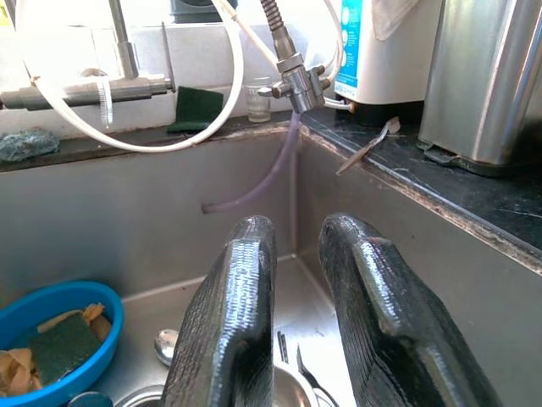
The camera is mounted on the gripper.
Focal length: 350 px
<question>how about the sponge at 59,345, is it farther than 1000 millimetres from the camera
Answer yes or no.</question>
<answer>No</answer>
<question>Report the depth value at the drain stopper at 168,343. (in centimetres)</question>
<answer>42.1</answer>
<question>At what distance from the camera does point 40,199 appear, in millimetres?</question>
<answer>410</answer>
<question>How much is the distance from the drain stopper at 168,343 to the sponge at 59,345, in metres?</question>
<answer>0.129</answer>
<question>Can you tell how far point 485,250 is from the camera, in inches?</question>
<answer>9.1</answer>
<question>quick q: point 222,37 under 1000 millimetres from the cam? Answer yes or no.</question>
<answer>Yes</answer>
